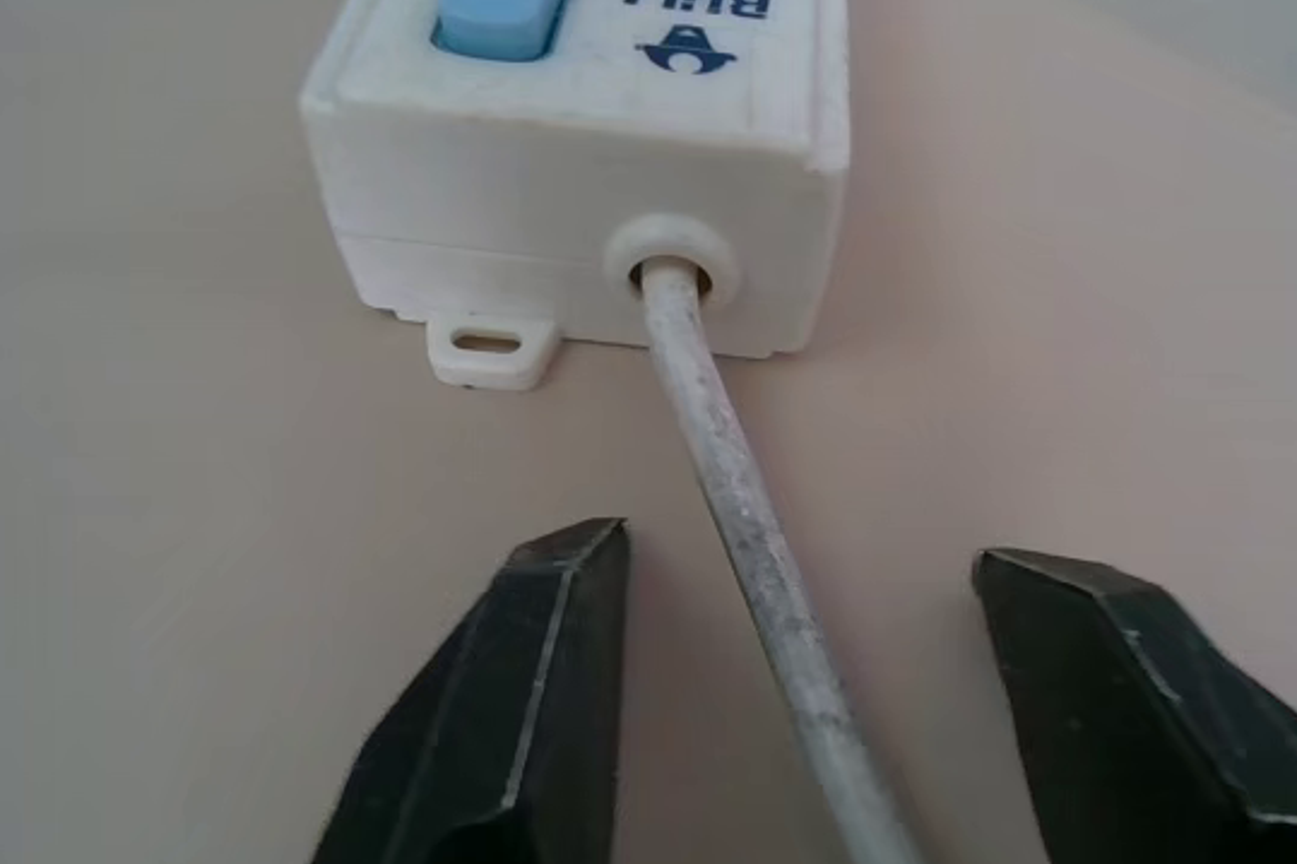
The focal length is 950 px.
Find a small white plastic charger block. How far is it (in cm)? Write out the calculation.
Location: (501, 193)
Edge pixels: (311, 143), (848, 143)
Span in the image = 848 - 311 = 537 px
True span ≈ 6.1 cm
Depth = focal length · true span / span in the image = 950 · 6.1 / 537 = 10.8 cm
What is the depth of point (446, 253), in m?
0.117
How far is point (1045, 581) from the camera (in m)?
0.084
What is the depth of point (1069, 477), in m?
0.129
